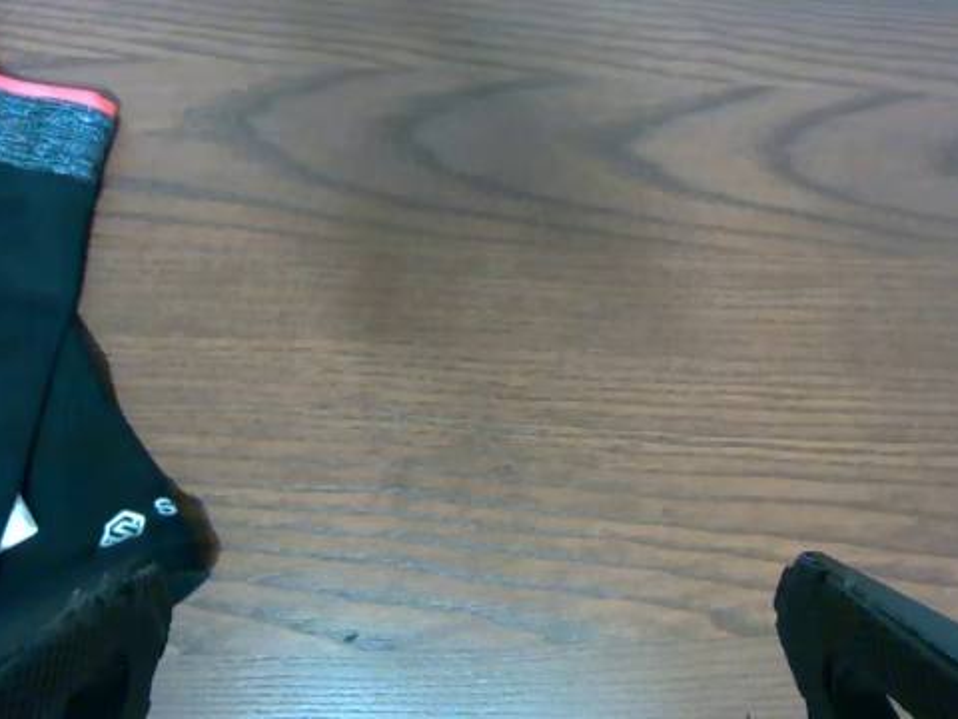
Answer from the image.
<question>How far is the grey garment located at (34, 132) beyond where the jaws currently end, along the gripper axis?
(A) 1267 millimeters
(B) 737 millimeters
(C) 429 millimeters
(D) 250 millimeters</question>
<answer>D</answer>
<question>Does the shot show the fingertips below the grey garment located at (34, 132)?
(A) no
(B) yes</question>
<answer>B</answer>
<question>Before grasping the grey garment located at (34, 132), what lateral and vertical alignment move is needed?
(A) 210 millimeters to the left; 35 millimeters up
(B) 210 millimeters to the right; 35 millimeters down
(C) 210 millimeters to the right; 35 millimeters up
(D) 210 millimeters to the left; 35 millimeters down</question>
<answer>A</answer>
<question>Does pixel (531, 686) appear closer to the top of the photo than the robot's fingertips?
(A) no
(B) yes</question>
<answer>A</answer>
